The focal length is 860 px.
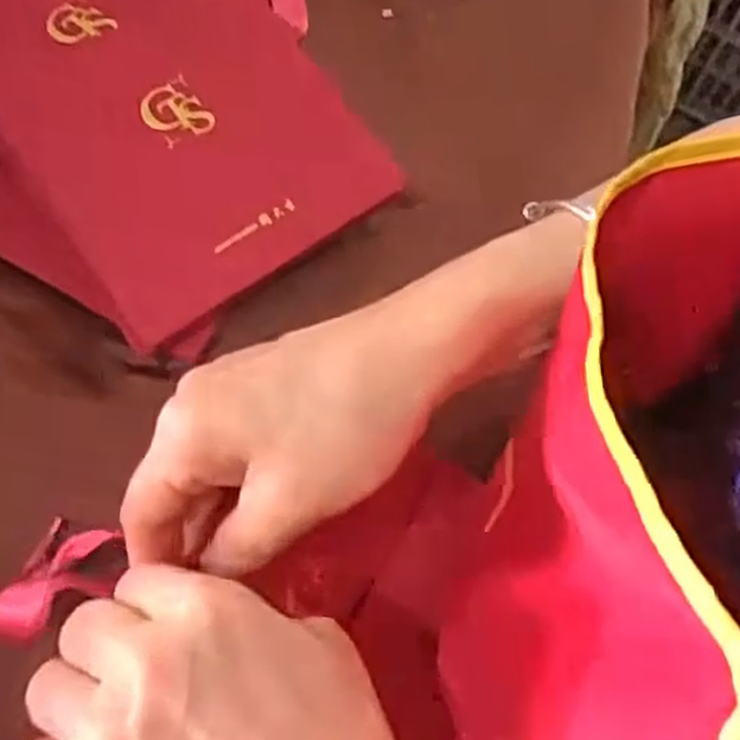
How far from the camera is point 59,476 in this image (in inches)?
14.01

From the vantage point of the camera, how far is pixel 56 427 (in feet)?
1.171

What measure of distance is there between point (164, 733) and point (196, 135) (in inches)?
10.21

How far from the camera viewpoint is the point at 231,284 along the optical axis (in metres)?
0.372

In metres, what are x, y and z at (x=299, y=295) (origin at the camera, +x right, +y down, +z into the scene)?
(-0.032, -0.033, 0.381)

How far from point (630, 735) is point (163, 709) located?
10.8cm

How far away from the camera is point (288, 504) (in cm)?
24.9

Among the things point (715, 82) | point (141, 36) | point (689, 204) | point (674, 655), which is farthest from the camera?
point (715, 82)

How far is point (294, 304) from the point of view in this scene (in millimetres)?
382

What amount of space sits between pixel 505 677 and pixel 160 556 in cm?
11.0

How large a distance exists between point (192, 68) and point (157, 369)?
142 mm

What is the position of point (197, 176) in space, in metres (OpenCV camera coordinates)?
(-0.077, -0.086, 0.375)

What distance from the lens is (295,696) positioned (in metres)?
0.217

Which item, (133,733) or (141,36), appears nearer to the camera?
(133,733)

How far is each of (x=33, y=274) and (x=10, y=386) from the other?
55mm

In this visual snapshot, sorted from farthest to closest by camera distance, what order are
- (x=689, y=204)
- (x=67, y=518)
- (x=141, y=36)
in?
(x=141, y=36), (x=67, y=518), (x=689, y=204)

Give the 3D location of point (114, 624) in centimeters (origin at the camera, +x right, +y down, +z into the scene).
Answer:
(-7.0, 6.9, 23.3)

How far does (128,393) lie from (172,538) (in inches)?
4.44

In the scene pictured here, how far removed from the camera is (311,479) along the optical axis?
24.8 cm

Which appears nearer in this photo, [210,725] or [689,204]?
[210,725]

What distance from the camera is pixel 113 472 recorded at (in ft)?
1.174

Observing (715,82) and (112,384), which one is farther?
(715,82)

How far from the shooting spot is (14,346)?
36.0cm
